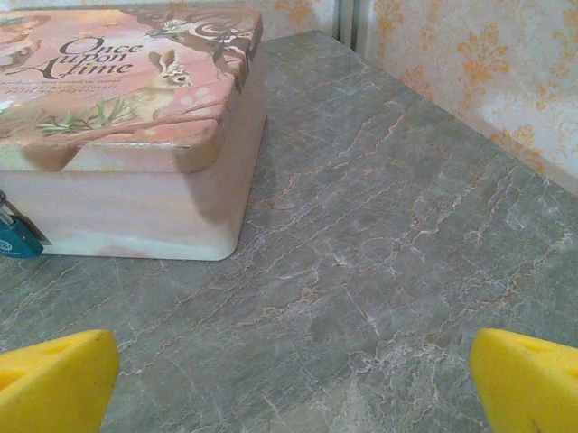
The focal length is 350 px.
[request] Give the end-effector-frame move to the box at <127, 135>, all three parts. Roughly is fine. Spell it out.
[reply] Left: three inches; up: one inch; forward: three inches
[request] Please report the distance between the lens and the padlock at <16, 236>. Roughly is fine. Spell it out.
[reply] Seven inches
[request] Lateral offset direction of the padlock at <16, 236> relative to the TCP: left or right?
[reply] Left
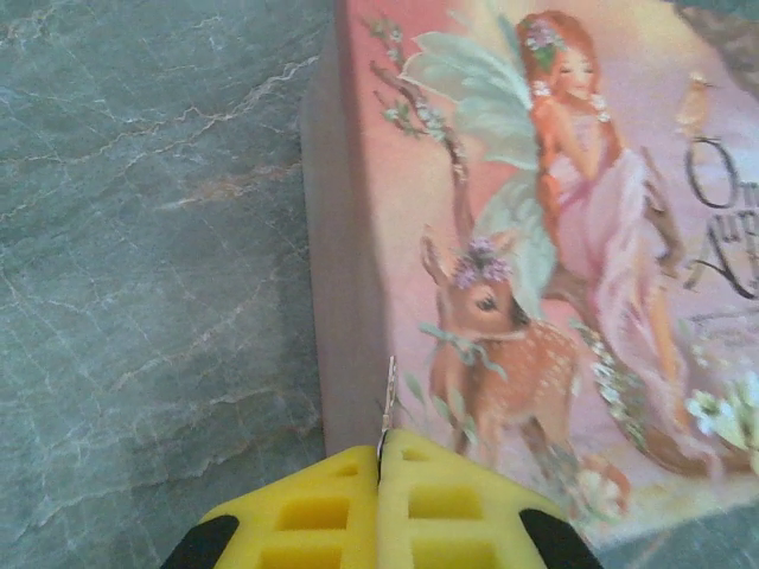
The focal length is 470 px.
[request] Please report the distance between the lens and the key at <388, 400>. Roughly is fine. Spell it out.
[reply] Four inches
